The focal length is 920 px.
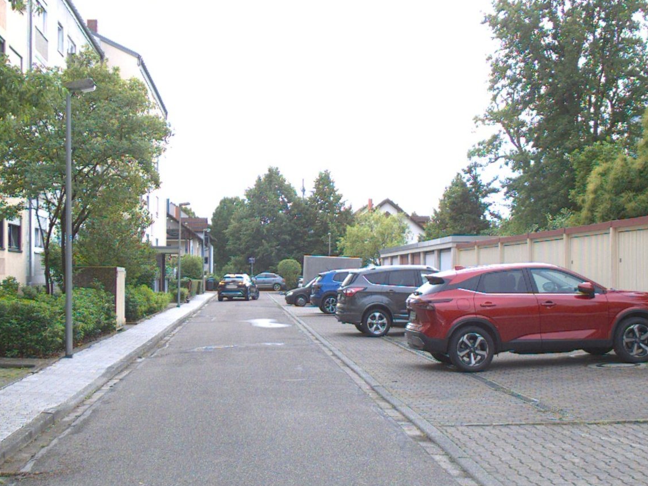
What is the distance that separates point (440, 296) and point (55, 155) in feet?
32.1

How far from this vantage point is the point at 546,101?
5498 cm

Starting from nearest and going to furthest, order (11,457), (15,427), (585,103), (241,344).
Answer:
(11,457) < (15,427) < (241,344) < (585,103)

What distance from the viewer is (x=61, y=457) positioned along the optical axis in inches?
298

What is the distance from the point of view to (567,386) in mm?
12461

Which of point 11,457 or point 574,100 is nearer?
point 11,457

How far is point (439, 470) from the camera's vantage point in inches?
284

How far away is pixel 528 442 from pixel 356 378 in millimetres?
5230

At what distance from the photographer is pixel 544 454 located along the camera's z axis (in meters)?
7.83

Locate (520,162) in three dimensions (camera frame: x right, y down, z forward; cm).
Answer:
(1129, -441, 5416)

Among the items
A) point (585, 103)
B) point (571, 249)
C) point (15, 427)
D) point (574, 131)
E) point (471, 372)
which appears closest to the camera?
point (15, 427)

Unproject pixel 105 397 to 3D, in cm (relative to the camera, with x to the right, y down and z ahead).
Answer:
(-277, 186, 1147)

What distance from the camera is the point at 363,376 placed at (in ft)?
45.3

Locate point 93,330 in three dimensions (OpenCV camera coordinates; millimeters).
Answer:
(-4915, 1783, 19384)

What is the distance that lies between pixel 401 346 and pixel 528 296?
203 inches

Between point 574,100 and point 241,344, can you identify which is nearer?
point 241,344

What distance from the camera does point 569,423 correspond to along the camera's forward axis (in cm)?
948

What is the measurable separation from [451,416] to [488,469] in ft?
8.53

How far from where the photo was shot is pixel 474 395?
11.8 meters

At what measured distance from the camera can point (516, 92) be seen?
52.1 m

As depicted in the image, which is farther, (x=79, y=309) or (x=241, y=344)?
(x=241, y=344)

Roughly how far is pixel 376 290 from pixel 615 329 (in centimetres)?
885

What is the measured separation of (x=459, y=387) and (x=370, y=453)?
5058 millimetres
